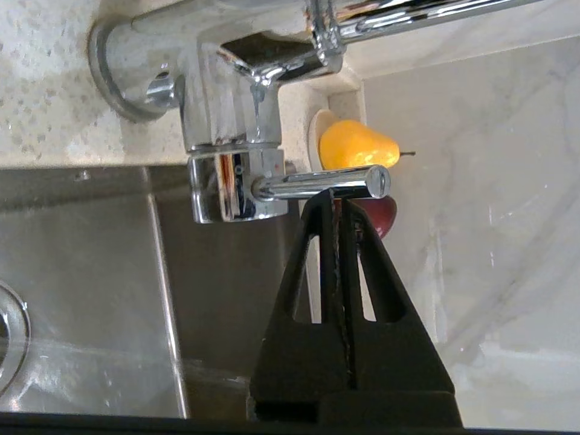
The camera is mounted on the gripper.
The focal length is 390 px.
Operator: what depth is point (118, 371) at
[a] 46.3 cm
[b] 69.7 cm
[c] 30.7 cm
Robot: [a] 46.3 cm
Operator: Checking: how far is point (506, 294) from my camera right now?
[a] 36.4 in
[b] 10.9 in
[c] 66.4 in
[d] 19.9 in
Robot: [d] 19.9 in
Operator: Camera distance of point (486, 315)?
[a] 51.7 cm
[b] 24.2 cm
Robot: [a] 51.7 cm
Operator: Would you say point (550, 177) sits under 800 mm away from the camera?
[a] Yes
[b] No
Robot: [a] Yes
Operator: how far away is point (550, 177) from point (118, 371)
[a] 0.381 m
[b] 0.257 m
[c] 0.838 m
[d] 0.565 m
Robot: [d] 0.565 m
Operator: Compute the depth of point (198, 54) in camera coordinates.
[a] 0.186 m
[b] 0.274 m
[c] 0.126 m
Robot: [a] 0.186 m
